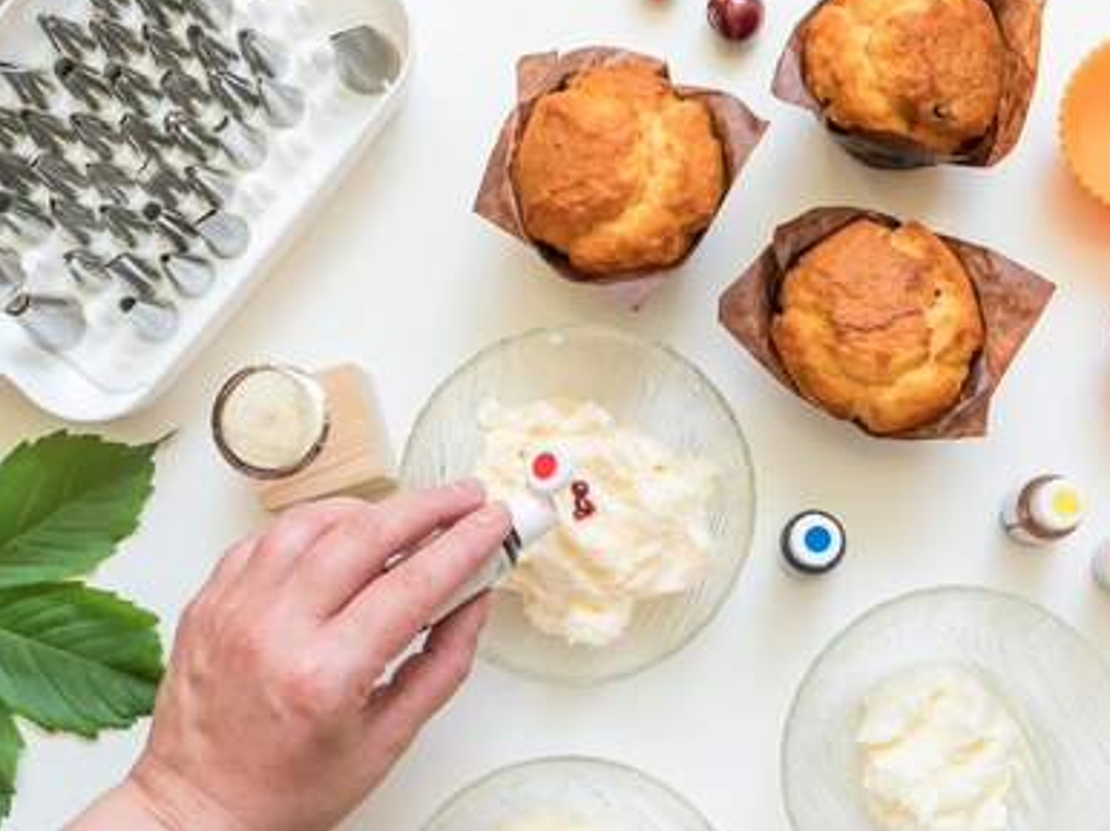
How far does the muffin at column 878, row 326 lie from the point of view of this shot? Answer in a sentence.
The image puts the muffin at column 878, row 326 at a depth of 650 millimeters.
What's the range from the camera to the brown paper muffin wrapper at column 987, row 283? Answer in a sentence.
In camera coordinates, the brown paper muffin wrapper at column 987, row 283 has a depth of 673 millimeters.
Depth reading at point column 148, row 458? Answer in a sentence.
Point column 148, row 458 sits 695 millimeters from the camera.
